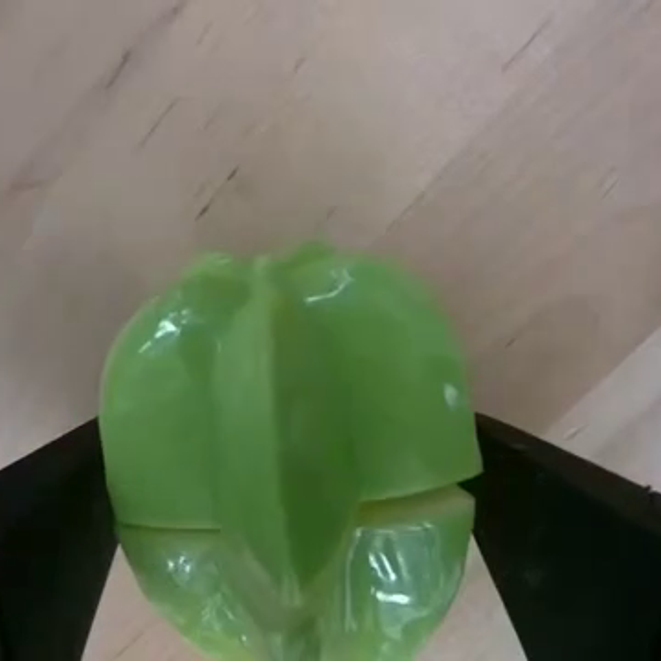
| the glossy green toy fruit @ (285, 450) depth from viewpoint | 0.07 m |
